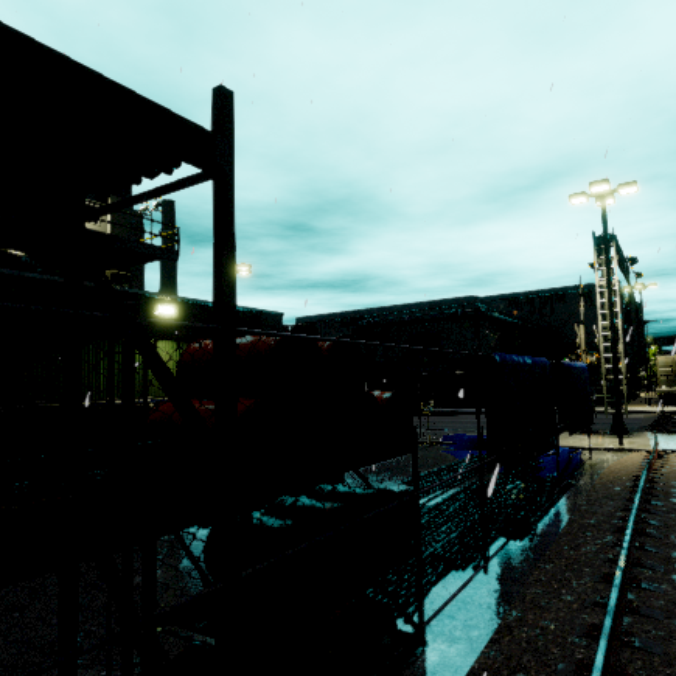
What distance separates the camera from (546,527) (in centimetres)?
891

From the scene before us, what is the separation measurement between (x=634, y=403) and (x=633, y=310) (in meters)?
34.3

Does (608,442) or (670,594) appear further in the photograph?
(608,442)

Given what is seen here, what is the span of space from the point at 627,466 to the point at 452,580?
9725mm

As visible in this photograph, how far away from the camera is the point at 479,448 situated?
6.98 meters

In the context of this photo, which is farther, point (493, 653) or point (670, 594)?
point (670, 594)

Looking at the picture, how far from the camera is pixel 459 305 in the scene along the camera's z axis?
47447 mm

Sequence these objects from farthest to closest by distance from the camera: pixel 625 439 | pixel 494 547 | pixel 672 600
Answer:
1. pixel 625 439
2. pixel 494 547
3. pixel 672 600

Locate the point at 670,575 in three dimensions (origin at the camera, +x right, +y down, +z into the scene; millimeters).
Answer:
(4328, 3092, 6065)

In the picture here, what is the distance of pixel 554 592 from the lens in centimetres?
594

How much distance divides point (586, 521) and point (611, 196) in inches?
593

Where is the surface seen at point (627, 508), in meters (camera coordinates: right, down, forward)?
(5.56, 3.28, 9.03)

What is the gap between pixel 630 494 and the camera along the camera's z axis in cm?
1023

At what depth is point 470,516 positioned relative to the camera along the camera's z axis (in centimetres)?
916

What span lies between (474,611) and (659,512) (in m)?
5.36

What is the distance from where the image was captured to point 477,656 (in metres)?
4.80

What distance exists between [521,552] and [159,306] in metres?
9.58

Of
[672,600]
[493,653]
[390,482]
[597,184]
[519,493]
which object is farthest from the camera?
[597,184]

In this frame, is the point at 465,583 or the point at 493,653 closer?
the point at 493,653

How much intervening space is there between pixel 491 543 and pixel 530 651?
317 cm

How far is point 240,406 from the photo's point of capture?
3.59m

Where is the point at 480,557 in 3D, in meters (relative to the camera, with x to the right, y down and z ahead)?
(2.11, 3.21, 7.07)

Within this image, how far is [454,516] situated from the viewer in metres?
9.21
